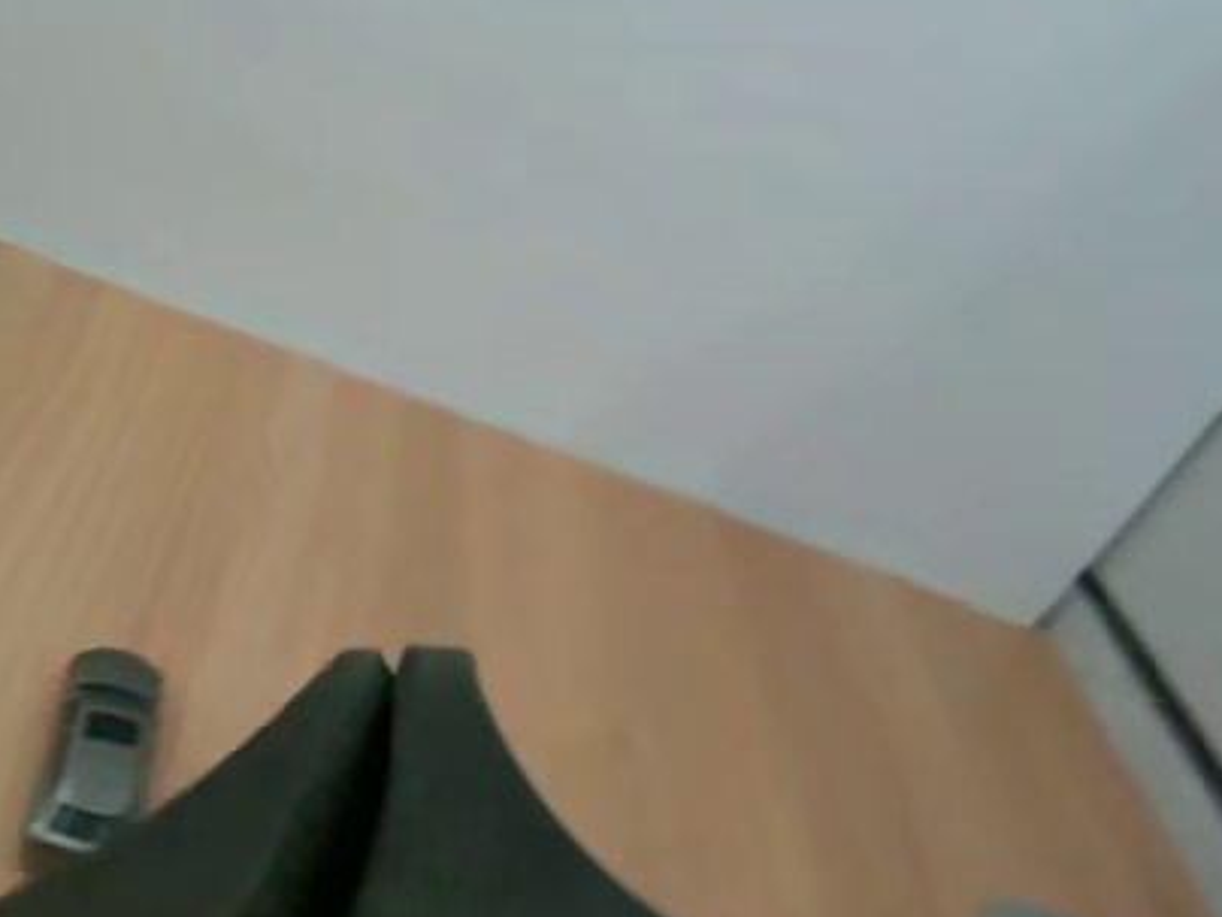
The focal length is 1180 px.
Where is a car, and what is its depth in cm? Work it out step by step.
Position in the image: (92, 794)
Edge pixels: (51, 743), (151, 769)
Size in pixels = sqrt((151 - 51)^2 + (769 - 743)^2) = 103 px
Actual size: about 2.5 cm
Distance from the camera = focal length * actual size / size in pixels = 1180 * 2.5 / 103 = 28.6 cm
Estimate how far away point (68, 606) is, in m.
0.346
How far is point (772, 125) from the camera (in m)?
0.462
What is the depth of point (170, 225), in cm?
47.9
